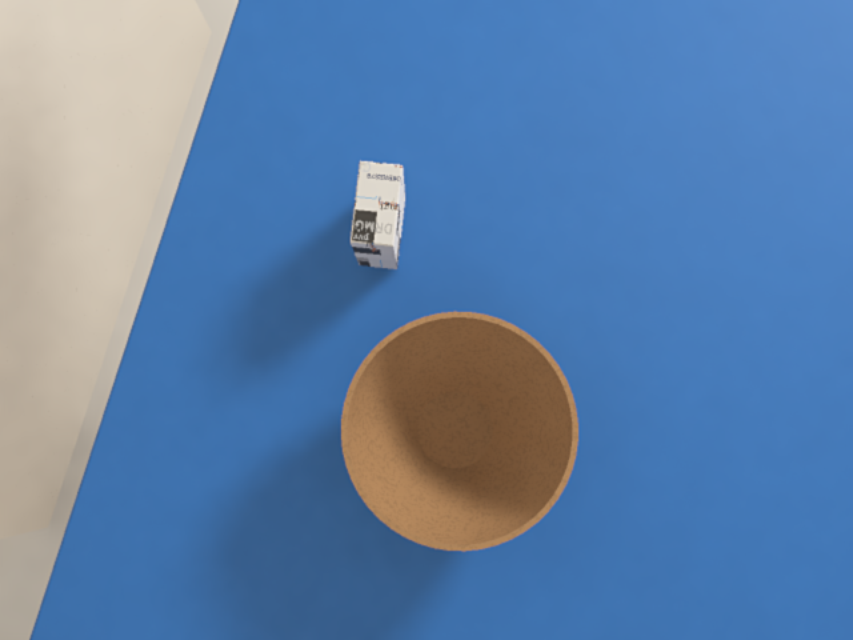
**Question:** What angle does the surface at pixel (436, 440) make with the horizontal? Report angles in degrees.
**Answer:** Roughly 0 deg

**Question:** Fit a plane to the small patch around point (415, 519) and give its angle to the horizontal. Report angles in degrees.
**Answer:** Roughly 68 deg

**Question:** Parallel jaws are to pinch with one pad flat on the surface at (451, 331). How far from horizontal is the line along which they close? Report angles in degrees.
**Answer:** Roughly 21 deg

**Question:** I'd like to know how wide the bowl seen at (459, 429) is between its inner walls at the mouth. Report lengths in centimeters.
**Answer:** Roughly 12.3 centimeters

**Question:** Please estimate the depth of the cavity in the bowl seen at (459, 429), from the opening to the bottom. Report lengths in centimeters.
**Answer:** Roughly 6.7 centimeters

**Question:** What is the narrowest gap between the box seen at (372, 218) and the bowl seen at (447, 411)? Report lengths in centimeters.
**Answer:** Roughly 4.3 centimeters

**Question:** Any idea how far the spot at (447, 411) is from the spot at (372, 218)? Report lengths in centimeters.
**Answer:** Roughly 13.3 centimeters

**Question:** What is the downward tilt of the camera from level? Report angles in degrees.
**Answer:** Roughly 82 deg

